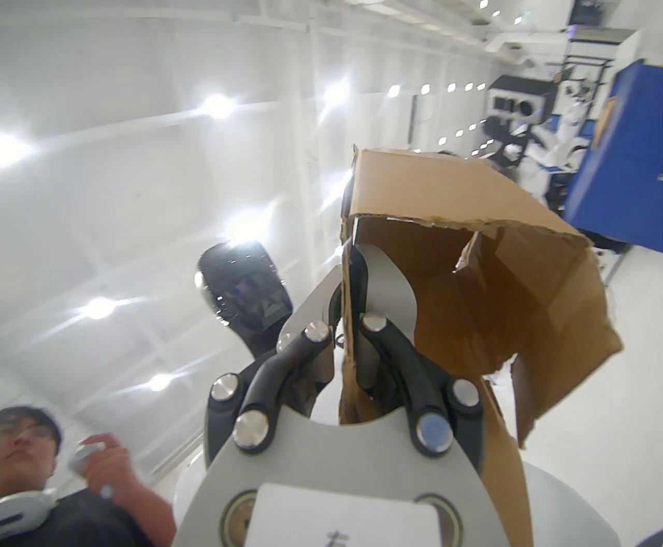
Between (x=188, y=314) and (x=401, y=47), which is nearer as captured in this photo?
(x=188, y=314)

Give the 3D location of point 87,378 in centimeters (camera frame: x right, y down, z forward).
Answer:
(-366.8, 166.3, 328.3)

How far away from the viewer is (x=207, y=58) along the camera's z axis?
122.60 inches

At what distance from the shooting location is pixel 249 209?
4141 mm

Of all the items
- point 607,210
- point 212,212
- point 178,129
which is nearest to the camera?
point 607,210

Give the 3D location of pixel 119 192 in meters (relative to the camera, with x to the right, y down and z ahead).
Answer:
(-2.814, -0.910, 2.999)

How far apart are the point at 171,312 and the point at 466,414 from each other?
4.62 metres

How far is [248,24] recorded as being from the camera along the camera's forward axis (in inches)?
130.18

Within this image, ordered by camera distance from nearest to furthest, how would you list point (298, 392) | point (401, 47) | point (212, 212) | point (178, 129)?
point (298, 392)
point (178, 129)
point (212, 212)
point (401, 47)

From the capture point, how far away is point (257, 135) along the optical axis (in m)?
3.88

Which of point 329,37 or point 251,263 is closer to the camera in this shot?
point 251,263

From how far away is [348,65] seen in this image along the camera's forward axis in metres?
4.53

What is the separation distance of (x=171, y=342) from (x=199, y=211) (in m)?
2.16

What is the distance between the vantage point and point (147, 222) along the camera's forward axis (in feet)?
10.83

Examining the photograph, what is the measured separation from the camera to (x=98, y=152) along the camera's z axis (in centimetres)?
272.5

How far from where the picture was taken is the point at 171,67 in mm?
2890

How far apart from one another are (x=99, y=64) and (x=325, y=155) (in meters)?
3.36

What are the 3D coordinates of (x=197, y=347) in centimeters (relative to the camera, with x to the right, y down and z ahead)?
(-241.4, 142.5, 412.7)

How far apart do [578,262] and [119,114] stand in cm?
414.4

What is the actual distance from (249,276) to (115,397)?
16.059 feet

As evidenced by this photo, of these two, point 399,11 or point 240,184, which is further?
point 399,11

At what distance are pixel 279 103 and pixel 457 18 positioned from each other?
17.909 ft

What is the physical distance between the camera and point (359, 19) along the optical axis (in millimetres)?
4383
